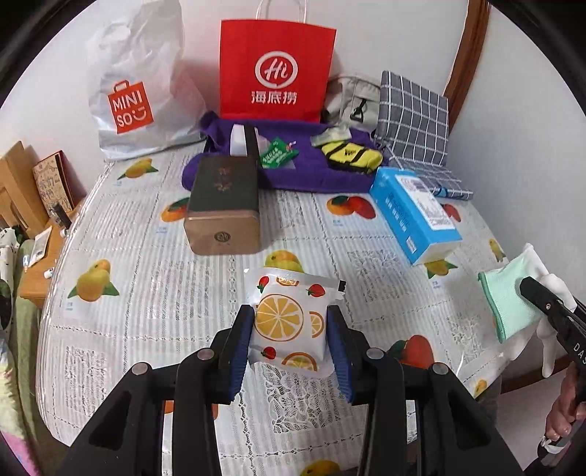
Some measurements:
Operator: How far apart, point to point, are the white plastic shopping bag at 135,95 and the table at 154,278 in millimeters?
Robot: around 313 millimeters
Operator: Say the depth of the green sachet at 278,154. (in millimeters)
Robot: around 380 millimeters
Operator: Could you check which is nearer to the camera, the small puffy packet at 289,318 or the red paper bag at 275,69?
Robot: the small puffy packet
